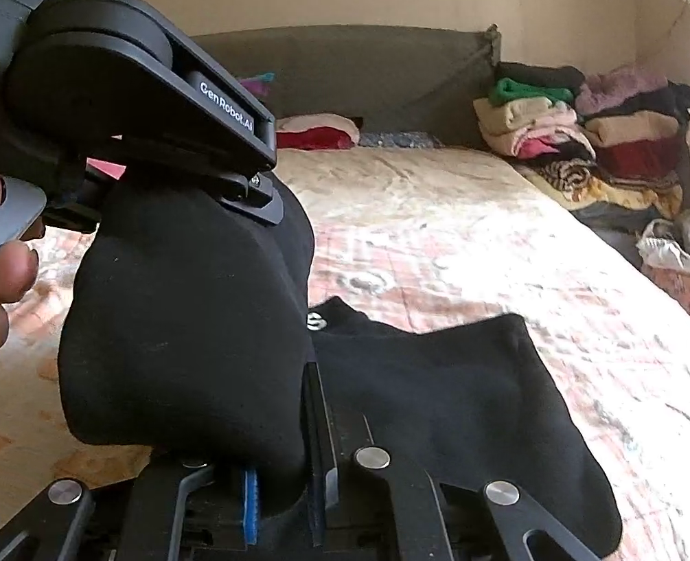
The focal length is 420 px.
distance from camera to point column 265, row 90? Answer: Somewhere near 1.79 metres.
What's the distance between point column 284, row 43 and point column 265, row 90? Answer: I'd say 0.32 metres.
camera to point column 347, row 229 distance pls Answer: Estimated at 0.68 metres.
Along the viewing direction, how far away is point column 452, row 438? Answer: Approximately 0.23 metres.
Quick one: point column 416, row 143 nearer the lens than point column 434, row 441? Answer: No.
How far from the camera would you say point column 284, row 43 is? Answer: 1.86 metres from the camera.
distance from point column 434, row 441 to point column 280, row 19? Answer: Just about 2.33 metres.
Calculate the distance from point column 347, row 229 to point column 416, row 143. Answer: That's roughly 1.28 metres.
